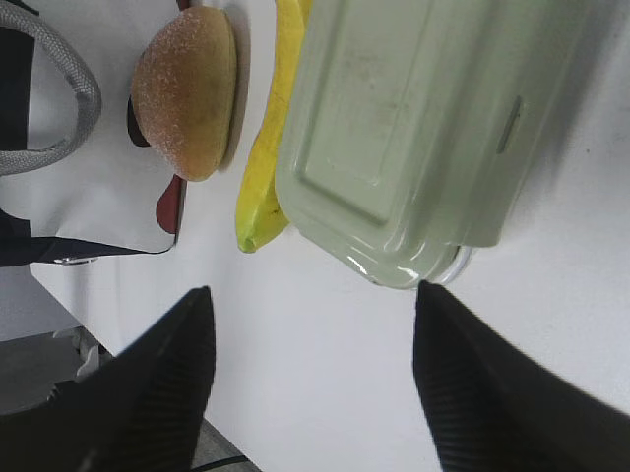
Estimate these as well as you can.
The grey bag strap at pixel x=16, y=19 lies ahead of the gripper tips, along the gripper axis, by 20.1cm.
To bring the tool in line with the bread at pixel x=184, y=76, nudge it left.
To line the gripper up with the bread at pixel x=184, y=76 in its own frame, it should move 7.6cm left and 2.8cm up.
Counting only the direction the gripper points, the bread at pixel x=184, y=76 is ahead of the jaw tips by 21.6cm.
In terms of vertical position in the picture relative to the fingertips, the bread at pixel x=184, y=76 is further up.
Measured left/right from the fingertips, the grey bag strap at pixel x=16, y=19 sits 16.3cm left.
